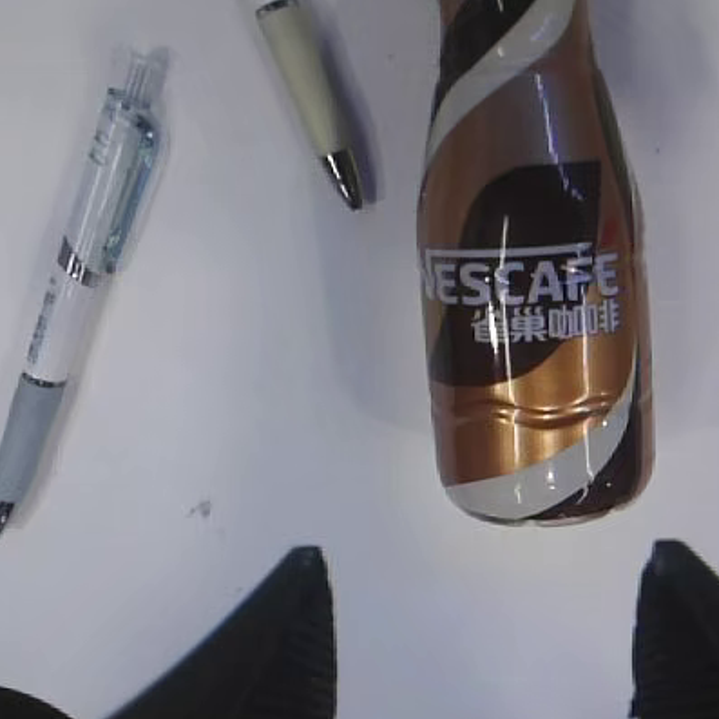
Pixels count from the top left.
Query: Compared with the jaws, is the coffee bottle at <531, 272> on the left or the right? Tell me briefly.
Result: Measured against the claw, the coffee bottle at <531, 272> lies right.
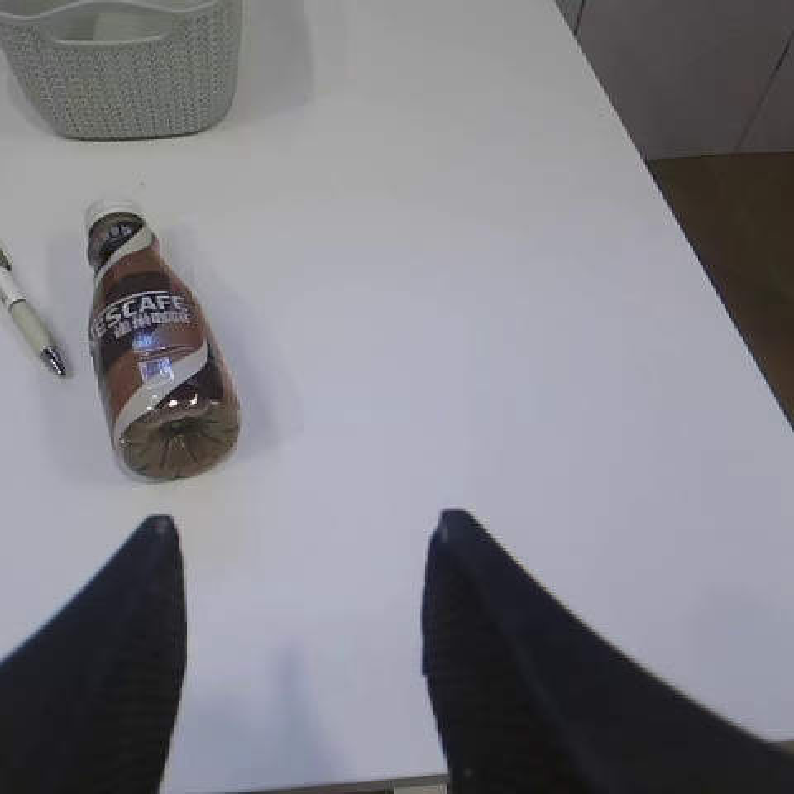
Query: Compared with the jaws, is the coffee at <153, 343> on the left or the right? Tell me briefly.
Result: Measured against the claw, the coffee at <153, 343> lies left.
